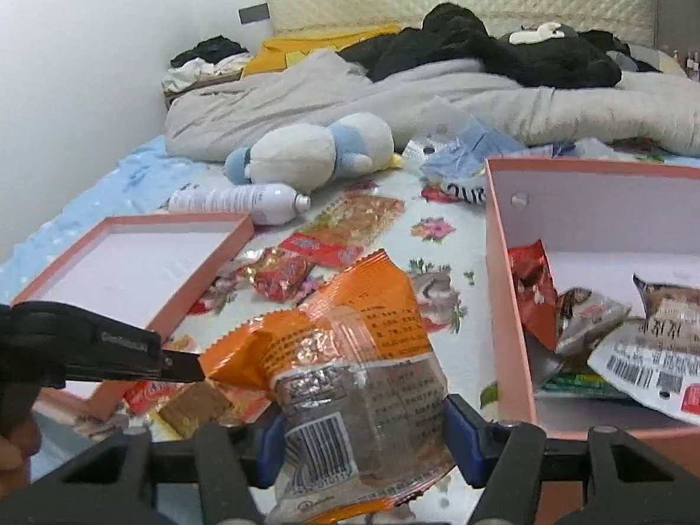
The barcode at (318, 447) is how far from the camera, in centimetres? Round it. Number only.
12

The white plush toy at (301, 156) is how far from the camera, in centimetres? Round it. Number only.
59

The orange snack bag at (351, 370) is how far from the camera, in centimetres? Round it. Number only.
12

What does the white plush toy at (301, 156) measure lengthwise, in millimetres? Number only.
265

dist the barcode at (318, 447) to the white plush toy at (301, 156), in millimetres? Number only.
536

